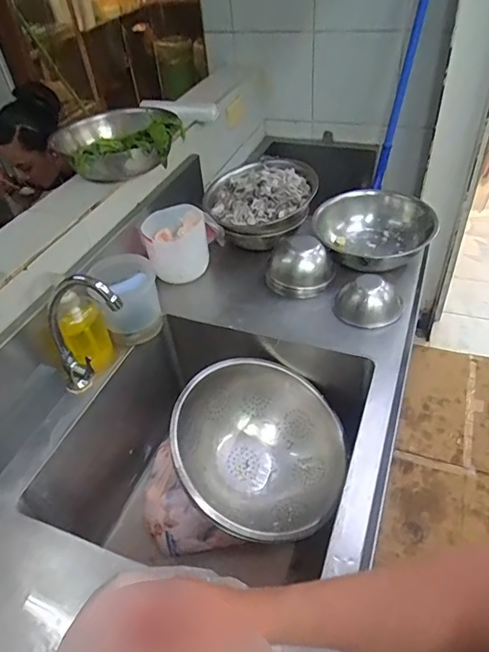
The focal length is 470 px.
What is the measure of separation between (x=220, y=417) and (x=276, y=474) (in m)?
0.18

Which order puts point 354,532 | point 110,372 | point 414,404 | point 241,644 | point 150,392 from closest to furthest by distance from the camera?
1. point 241,644
2. point 354,532
3. point 110,372
4. point 150,392
5. point 414,404

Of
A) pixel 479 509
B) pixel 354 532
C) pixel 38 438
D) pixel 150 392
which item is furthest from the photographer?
pixel 479 509

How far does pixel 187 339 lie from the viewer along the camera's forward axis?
3.678ft

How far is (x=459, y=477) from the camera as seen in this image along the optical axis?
1.62 metres

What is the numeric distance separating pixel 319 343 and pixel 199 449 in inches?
13.42

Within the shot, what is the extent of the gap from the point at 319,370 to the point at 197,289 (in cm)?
35.4

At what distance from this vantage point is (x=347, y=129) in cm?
174.0

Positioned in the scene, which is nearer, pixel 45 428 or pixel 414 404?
pixel 45 428

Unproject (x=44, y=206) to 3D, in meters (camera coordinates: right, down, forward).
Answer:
(-0.448, -0.266, 1.039)

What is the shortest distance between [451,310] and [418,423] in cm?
71.6

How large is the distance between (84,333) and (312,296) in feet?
1.71

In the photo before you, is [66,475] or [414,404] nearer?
[66,475]

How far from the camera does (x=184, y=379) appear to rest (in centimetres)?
118.1

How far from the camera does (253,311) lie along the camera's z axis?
1100 mm

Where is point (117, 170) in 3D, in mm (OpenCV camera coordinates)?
(-280, -342, 1024)

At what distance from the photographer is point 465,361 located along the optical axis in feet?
6.78

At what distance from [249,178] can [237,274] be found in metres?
0.29

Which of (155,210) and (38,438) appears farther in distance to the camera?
(155,210)

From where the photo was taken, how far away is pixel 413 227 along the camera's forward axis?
120.1 cm

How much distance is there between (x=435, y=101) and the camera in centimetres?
150.9

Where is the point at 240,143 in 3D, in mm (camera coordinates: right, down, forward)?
(-15, -655, 1674)

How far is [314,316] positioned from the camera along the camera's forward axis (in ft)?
3.44
